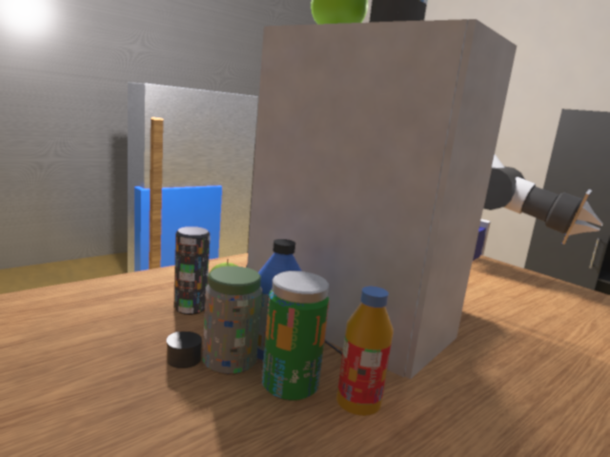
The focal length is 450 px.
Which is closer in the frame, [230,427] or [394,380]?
[230,427]

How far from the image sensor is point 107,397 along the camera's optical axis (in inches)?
20.10

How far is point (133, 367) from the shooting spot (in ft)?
1.869

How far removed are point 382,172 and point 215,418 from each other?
14.00 inches

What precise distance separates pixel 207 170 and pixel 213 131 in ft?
0.731

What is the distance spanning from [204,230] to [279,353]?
0.273 metres

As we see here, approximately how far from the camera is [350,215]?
2.057ft

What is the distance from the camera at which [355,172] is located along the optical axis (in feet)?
2.009

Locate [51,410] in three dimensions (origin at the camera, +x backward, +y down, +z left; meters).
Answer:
(-0.481, 0.194, 0.269)

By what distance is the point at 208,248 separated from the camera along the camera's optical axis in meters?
0.711

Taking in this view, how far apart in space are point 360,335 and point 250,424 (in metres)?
0.154

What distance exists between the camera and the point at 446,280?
2.059 ft

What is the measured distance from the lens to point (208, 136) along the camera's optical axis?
2.535 meters

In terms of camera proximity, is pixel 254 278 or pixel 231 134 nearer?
pixel 254 278

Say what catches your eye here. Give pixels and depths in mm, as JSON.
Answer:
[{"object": "cylinder", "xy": [184, 349], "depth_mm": 572}, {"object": "jar", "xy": [295, 335], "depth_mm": 509}, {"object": "bottle", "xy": [365, 354], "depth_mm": 504}]

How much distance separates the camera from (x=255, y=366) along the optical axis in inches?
23.67

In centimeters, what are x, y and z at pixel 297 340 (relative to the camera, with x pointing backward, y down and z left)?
(-51.0, 12.7, 0.8)

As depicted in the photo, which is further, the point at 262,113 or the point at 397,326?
the point at 262,113
